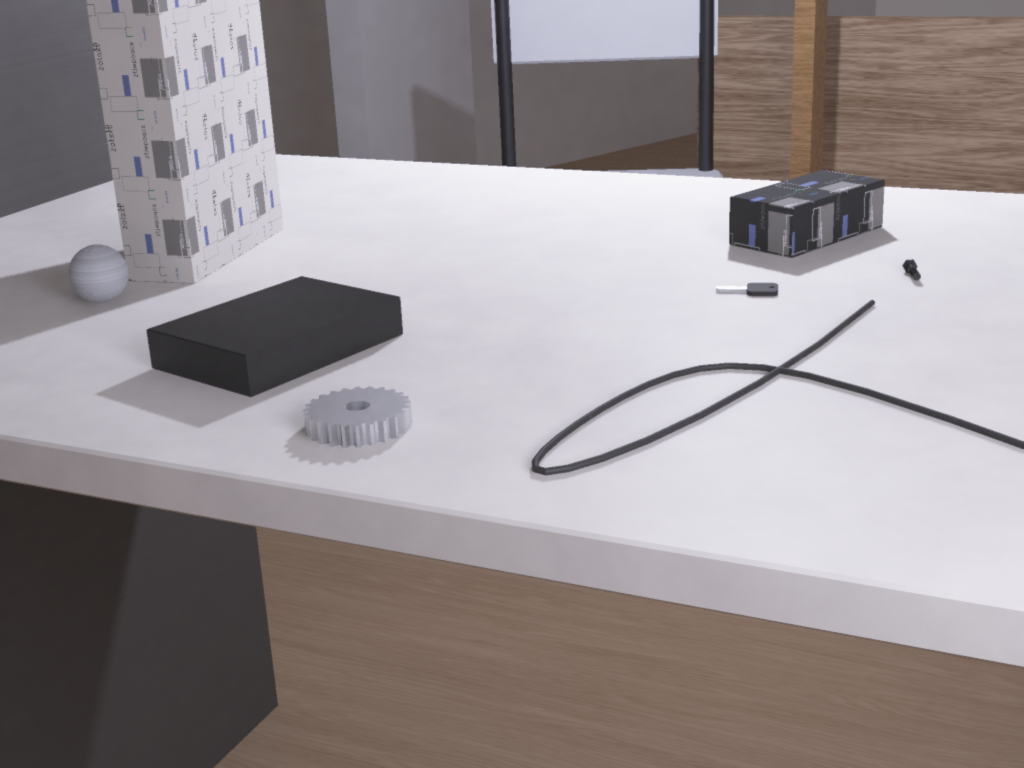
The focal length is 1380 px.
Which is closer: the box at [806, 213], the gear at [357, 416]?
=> gear
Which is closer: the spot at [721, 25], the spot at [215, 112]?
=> spot at [215, 112]
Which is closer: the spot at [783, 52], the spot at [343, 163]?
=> spot at [343, 163]
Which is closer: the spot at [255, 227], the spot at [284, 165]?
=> spot at [255, 227]
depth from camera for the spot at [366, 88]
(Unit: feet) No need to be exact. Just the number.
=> 10
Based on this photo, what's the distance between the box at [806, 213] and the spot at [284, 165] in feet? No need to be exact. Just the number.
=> 2
